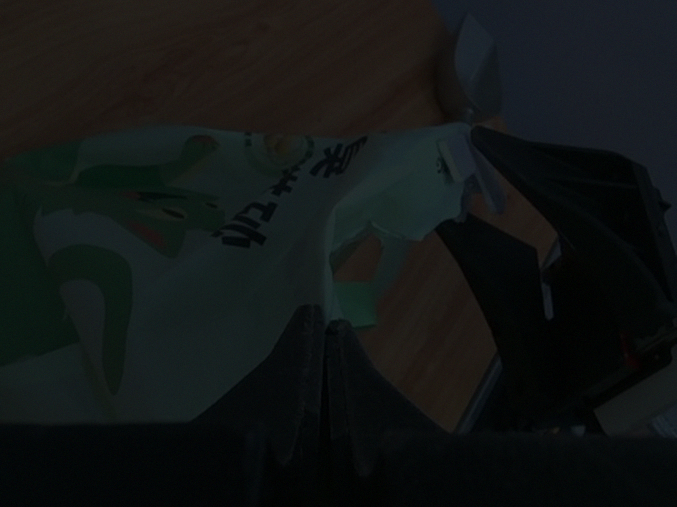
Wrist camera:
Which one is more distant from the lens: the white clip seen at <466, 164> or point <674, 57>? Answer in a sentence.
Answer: Checking the white clip seen at <466, 164> against point <674, 57>, the farther from the camera turns out to be point <674, 57>.
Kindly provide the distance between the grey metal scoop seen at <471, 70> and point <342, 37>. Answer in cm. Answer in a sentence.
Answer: The distance separating the grey metal scoop seen at <471, 70> and point <342, 37> is roughly 17.3 cm.
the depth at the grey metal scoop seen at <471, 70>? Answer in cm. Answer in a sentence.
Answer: The grey metal scoop seen at <471, 70> has a depth from the camera of 67.1 cm.
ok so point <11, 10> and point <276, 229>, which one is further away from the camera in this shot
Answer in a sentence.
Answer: Between point <11, 10> and point <276, 229>, the one lying at greater depth is point <11, 10>.
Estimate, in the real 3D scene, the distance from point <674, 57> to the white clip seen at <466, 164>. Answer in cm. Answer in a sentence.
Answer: The distance separating point <674, 57> and the white clip seen at <466, 164> is roughly 55.8 cm.
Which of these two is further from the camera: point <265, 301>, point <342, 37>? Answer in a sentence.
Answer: For point <265, 301> versus point <342, 37>, the deeper object is point <342, 37>.
